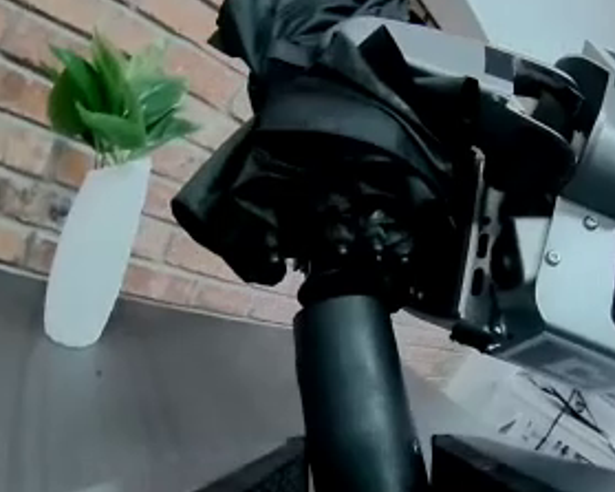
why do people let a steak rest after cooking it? resting helps the meat hold on to its juices when you cut it.
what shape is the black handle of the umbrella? it's a roughly cylindrical tube.
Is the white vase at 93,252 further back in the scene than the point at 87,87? Yes.
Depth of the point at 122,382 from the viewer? 312 mm.
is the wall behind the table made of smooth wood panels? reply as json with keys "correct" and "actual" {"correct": false, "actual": "the wall is brick"}
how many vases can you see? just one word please one
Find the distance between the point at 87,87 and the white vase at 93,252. 153 mm.
